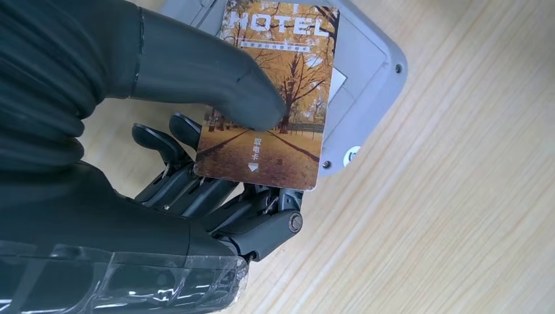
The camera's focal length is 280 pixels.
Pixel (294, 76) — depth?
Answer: 0.131 meters.
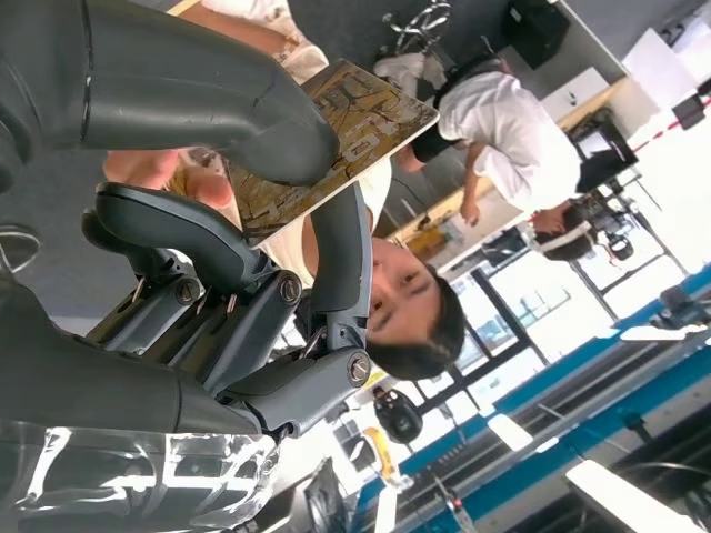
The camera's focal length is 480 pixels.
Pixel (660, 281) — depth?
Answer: 4.912 meters.
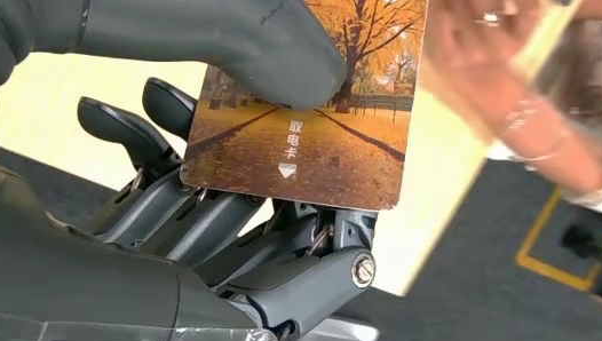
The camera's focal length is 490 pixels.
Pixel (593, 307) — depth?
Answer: 2.193 meters.
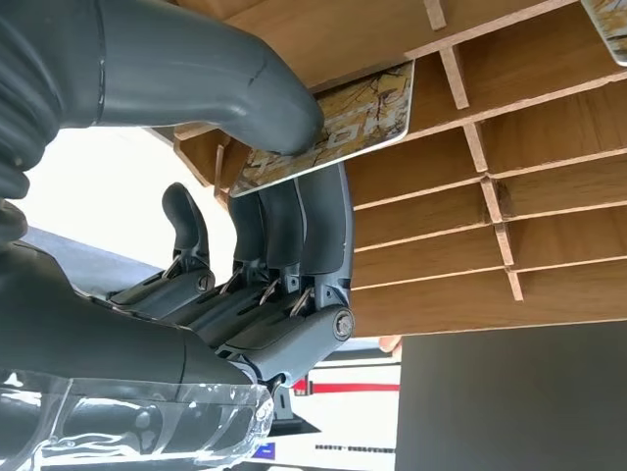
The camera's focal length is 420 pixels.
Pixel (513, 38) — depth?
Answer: 0.127 meters.
